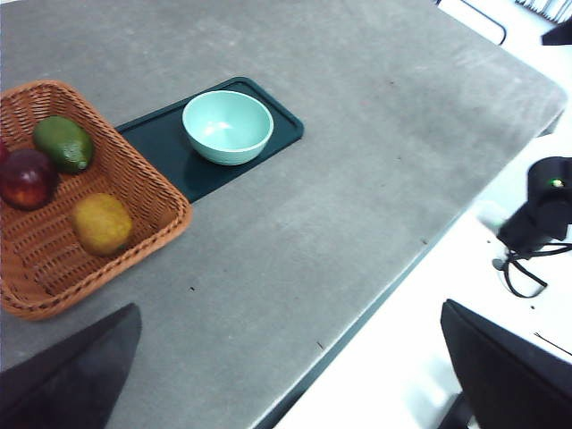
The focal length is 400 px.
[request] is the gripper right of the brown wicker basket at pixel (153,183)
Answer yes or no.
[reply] yes
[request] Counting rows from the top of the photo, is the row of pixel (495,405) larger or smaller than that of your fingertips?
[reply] larger
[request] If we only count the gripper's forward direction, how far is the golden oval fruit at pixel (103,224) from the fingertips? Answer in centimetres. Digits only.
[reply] 29.0
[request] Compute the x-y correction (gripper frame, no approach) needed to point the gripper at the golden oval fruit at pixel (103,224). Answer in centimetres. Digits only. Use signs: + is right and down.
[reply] (-19.9, 8.8)
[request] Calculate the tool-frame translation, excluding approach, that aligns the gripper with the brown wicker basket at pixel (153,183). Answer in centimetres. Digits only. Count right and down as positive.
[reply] (-16.0, 5.7)
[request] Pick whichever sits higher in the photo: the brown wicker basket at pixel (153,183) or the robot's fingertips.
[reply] the brown wicker basket at pixel (153,183)
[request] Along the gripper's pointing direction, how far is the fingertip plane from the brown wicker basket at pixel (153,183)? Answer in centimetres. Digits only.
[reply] 34.1
